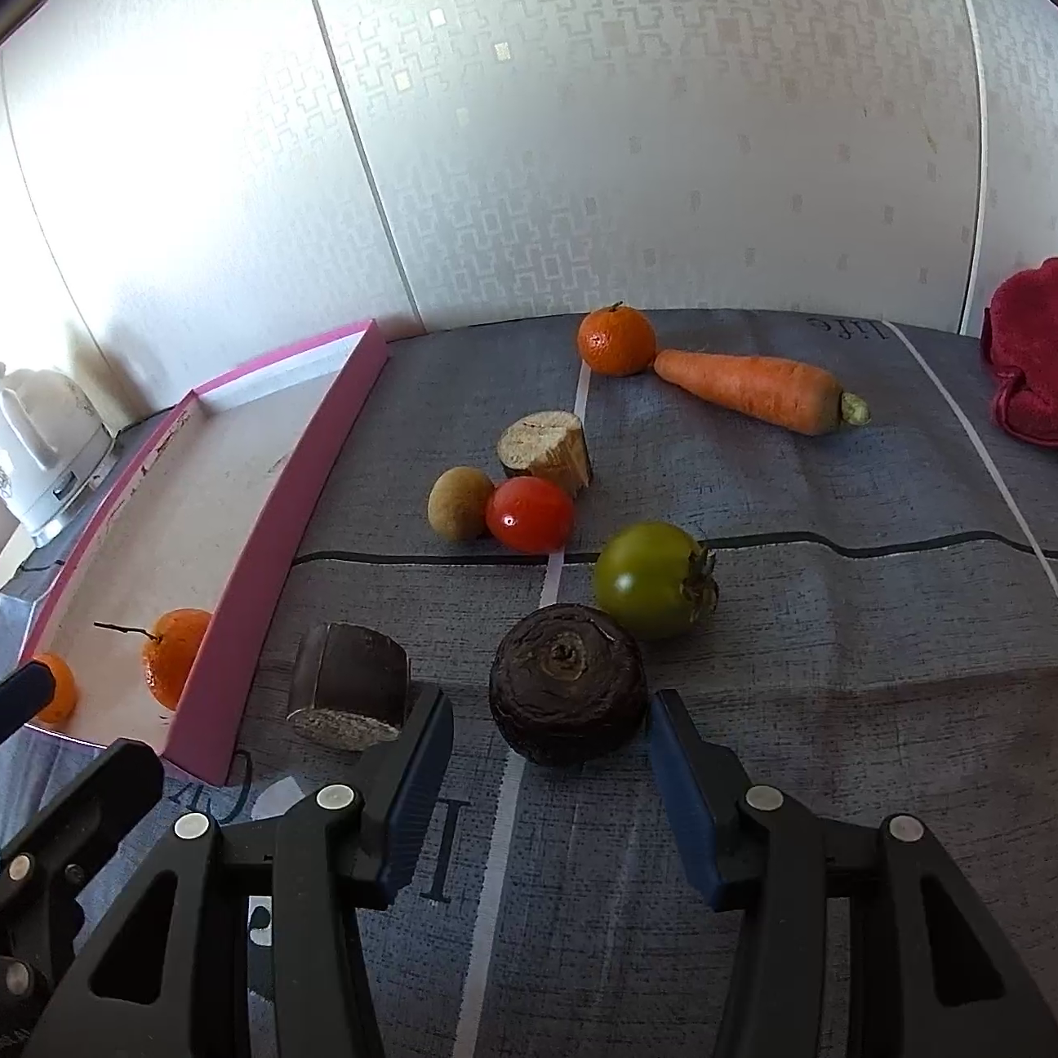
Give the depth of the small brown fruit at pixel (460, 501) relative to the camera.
~17.0 centimetres.
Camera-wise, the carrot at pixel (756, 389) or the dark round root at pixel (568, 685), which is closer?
The dark round root.
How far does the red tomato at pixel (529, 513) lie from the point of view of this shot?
~16.0 centimetres.
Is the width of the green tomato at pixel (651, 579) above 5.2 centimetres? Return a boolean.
False
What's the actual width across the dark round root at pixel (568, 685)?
~3.9 centimetres.
